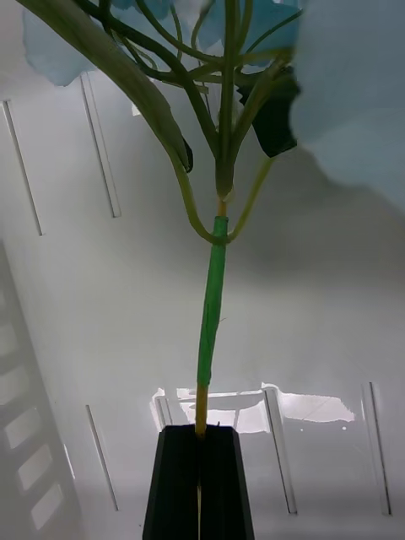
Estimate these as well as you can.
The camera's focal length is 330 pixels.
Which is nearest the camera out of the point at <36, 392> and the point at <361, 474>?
the point at <361, 474>
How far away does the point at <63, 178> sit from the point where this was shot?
177 mm
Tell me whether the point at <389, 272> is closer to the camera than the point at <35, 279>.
yes
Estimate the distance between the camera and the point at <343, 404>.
163 mm
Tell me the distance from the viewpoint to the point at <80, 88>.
167 mm
